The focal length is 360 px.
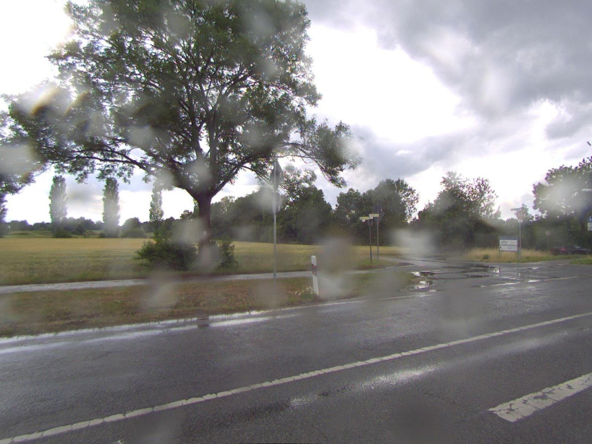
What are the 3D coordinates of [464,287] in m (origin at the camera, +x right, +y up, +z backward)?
(5.09, -1.89, -11.19)

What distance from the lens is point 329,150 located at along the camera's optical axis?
14.9 metres

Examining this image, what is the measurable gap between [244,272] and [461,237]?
41.1 m

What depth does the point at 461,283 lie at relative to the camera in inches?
470

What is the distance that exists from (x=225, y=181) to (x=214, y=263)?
362cm

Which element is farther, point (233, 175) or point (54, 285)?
point (233, 175)

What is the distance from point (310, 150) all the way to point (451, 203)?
129ft

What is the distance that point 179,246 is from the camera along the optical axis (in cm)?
1517

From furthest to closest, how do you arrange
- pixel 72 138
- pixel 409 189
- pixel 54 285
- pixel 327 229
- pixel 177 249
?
1. pixel 327 229
2. pixel 409 189
3. pixel 177 249
4. pixel 72 138
5. pixel 54 285

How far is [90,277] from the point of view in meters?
12.8

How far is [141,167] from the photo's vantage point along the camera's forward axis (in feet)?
47.9

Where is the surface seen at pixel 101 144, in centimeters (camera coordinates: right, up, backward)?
(-858, 331, -1574)

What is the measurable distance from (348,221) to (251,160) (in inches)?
2091

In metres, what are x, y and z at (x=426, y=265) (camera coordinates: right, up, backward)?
(6.53, -2.08, -18.45)

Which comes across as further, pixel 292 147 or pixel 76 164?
pixel 76 164

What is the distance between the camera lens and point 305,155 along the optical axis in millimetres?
19251

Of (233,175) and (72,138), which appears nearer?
(72,138)

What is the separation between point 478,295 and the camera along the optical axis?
31.1 feet

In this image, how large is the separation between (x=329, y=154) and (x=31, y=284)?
38.5 ft

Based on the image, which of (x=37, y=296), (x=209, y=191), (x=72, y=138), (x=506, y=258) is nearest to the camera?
(x=37, y=296)

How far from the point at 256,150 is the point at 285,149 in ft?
8.66

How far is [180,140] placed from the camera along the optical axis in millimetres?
14992

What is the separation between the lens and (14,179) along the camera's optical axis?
11644 millimetres
